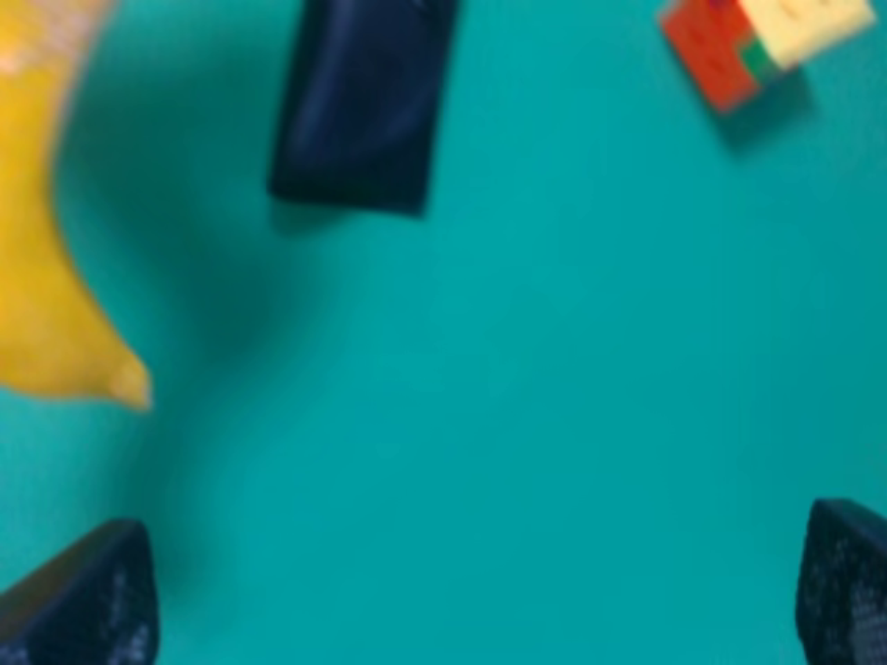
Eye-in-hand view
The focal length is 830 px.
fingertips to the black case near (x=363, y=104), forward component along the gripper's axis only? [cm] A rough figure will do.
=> I'd say 25 centimetres.
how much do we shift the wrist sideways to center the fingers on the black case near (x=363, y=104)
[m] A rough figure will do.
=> 0.03 metres to the left, roughly.
